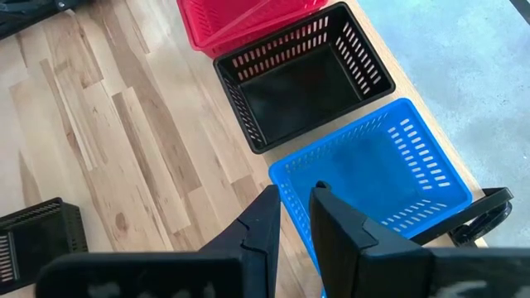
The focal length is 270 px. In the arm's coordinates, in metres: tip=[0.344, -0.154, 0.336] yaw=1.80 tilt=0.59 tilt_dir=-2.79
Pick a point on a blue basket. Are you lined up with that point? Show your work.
Blue basket: pixel (373, 182)
Spot straight below the gripper: (292, 204)
Gap right in the picture ~ 0.090 m
Gap up in the picture ~ 0.025 m
Picture right, in the arm's axes = (cos(yaw), sin(yaw)) = (cos(1.80), sin(1.80)) = (-0.227, 0.974)
Picture up, in the arm's axes = (-sin(yaw), cos(yaw)) = (-0.974, -0.227)
Move = gap right * picture right + gap up * picture up = 0.090 * (-0.227, 0.974) + 0.025 * (-0.974, -0.227) = (-0.045, 0.082) m
Goal = tip + move = (0.344, -0.154) + (-0.045, 0.082) = (0.299, -0.072) m
Distance to move = sqrt((-0.045)**2 + 0.082**2) = 0.094 m
Lined up (within 0.02 m)? 0.094 >= 0.02, so no
